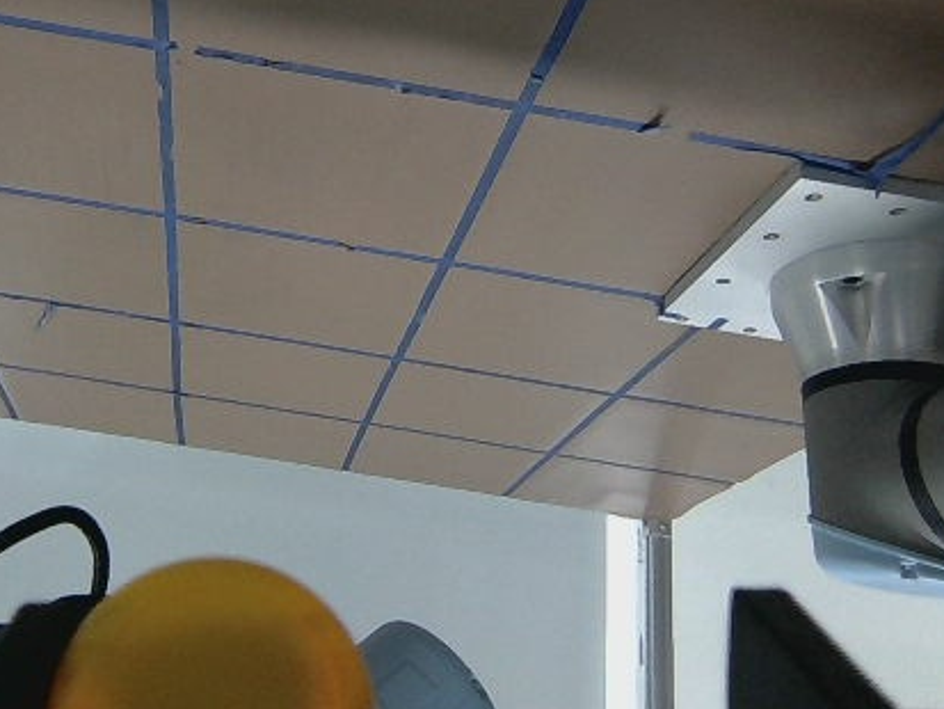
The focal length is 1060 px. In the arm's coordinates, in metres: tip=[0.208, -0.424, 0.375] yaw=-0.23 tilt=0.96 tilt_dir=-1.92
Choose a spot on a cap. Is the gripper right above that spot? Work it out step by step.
Cap: pixel (213, 682)
Going straight down, the gripper lands: above the image
Error right in the image ≈ -0.021 m
Error up in the image ≈ 0.033 m (as if seen from straight overhead; perspective puts the point's pixel below the landing spot)
Image right, in the arm's axes = (cos(yaw), sin(yaw)) = (cos(-0.23), sin(-0.23)) = (0.974, -0.228)
Image up, in the arm's axes = (-sin(yaw), cos(yaw)) = (0.228, 0.974)
Move = error right * image right + error up * image up = -0.021 * (0.974, -0.228) + 0.033 * (0.228, 0.974) = (-0.013, 0.037) m
Goal = tip + move = (0.208, -0.424) + (-0.013, 0.037) = (0.195, -0.387) m
Length of the move = sqrt((-0.013)^2 + 0.037^2) = 0.039 m
Lined up (within 0.02 m)? 0.039 >= 0.02, so no
